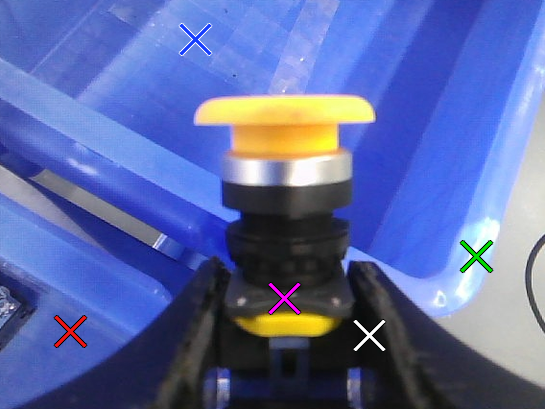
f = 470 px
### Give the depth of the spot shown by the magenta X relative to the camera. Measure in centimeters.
~9.8 cm

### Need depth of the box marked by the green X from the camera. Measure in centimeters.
~19.9 cm

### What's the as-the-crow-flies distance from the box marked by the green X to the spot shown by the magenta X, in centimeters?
~13.2 cm

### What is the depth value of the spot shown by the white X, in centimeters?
~7.9 cm

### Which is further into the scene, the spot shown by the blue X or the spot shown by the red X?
the spot shown by the blue X

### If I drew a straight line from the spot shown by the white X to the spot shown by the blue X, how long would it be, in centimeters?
~40.6 cm

